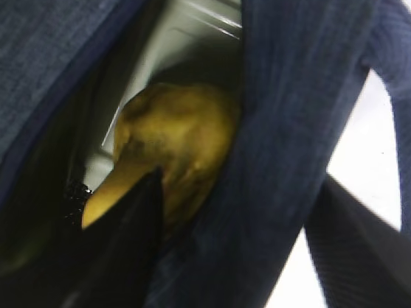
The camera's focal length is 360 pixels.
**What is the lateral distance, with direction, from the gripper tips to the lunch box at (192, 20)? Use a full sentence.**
Lining my fingers up with the lunch box at (192, 20) takes a sideways move of 2.0 centimetres to the left.

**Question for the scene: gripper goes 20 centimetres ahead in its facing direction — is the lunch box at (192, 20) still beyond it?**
No.

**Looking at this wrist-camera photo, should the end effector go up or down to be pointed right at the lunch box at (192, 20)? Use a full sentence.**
To be aimed dead at the lunch box at (192, 20), I should move in my camera view up.

